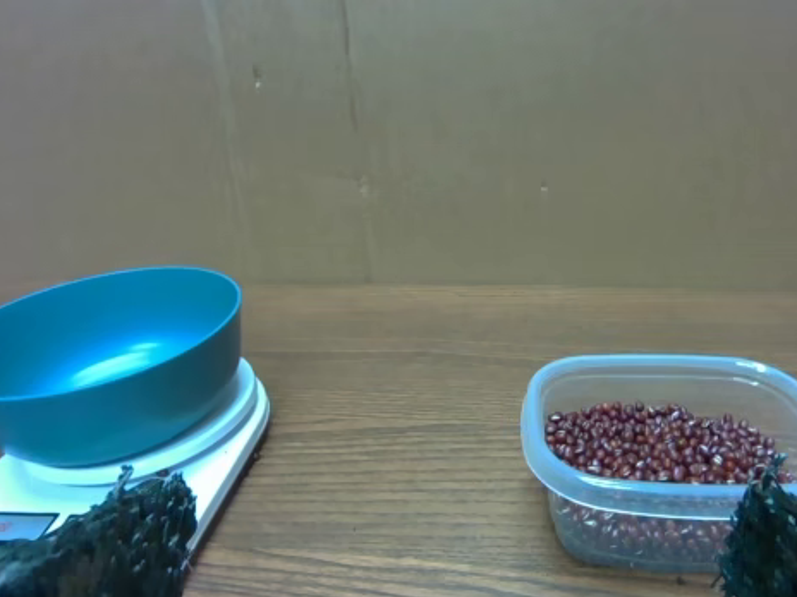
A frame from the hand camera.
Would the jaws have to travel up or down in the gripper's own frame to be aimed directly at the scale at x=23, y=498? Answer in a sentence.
In the gripper's own frame, the vertical direction toward the scale at x=23, y=498 is down.
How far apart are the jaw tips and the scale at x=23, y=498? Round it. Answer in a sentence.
The scale lies roughly 0.35 m from the fingertips.
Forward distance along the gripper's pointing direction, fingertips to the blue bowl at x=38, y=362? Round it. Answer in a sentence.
In the gripper's forward direction, the gap from the tips to the blue bowl measures 0.25 m.
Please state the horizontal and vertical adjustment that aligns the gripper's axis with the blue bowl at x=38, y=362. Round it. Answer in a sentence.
To center the blue bowl at x=38, y=362 on the tool axis, the gripper moves 0.29 m left and 0.12 m down.
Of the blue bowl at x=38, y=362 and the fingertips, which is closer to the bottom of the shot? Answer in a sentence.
The fingertips are nearer the bottom of the shot than the blue bowl at x=38, y=362.
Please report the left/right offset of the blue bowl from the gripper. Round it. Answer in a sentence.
The arm's lateral step to align the jaws with the blue bowl is 0.29 m left.
